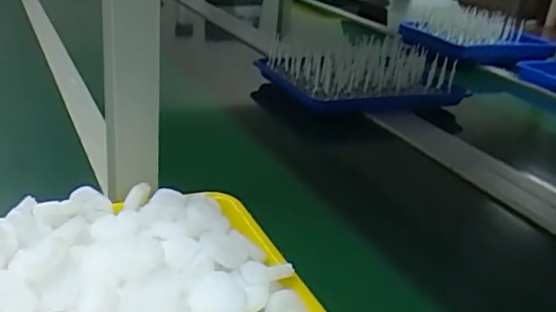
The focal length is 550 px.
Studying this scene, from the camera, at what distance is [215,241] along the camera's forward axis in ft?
1.345

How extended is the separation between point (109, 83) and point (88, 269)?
419 mm

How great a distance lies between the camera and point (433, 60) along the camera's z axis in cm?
98.8

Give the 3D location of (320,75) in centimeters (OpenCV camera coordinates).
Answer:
(7.1, -13.5, 92.0)

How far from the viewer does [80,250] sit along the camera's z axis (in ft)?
1.216

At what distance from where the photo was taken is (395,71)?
3.190ft

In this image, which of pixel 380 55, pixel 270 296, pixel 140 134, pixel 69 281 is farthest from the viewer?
pixel 380 55

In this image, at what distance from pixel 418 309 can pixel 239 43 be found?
135.9 cm

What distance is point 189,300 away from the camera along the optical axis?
0.347 metres

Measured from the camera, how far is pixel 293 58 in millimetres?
977

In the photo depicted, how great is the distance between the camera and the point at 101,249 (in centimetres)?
37.9

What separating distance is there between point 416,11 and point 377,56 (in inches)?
24.56

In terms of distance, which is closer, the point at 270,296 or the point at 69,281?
the point at 69,281

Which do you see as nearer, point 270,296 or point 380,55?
point 270,296

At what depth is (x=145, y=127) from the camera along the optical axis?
33.95 inches

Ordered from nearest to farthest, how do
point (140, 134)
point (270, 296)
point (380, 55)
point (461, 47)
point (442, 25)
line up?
point (270, 296) → point (140, 134) → point (380, 55) → point (461, 47) → point (442, 25)

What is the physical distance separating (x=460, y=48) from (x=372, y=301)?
64.1 cm

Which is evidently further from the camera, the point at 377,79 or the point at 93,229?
the point at 377,79

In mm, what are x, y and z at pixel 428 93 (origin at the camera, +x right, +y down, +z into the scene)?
(262, -109, 958)

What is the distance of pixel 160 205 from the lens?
0.442 m

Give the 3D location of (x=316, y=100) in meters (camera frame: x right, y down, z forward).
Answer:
(0.060, -0.086, 0.860)

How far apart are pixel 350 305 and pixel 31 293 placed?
787mm
